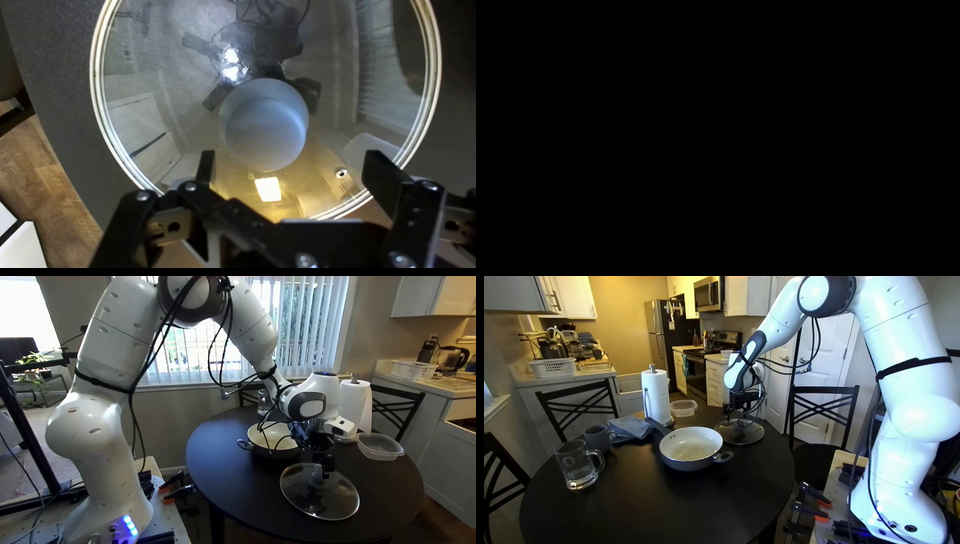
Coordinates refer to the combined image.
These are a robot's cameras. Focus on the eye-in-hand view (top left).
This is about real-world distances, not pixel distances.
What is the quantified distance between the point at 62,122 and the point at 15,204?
57.60 inches

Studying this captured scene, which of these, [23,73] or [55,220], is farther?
[55,220]

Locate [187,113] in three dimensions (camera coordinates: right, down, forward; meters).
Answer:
(-0.044, -0.018, 0.231)

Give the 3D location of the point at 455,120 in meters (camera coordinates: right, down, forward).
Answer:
(0.176, -0.012, 0.223)

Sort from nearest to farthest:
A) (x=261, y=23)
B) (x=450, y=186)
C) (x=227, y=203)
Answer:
(x=227, y=203) → (x=261, y=23) → (x=450, y=186)

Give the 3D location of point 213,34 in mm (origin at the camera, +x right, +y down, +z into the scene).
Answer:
(-19, -74, 200)

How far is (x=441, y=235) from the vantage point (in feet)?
0.362

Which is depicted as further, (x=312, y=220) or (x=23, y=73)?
(x=23, y=73)

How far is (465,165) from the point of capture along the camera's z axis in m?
0.242

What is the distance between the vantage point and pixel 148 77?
0.713 ft

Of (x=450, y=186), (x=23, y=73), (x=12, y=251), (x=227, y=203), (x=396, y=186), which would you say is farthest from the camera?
(x=12, y=251)

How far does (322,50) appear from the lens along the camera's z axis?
0.201m

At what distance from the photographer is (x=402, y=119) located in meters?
0.217

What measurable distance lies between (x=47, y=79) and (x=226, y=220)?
8.41 inches

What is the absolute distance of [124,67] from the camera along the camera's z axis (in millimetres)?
213

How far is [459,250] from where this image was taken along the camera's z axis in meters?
0.115

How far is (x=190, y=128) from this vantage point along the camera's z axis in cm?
23.7

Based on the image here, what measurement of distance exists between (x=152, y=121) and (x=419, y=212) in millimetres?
201

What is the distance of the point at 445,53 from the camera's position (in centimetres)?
19.9

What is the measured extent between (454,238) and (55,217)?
5.357 ft

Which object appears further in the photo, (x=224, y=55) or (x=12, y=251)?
(x=12, y=251)

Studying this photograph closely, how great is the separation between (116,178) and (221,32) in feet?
0.562

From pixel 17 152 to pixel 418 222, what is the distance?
149.0 centimetres
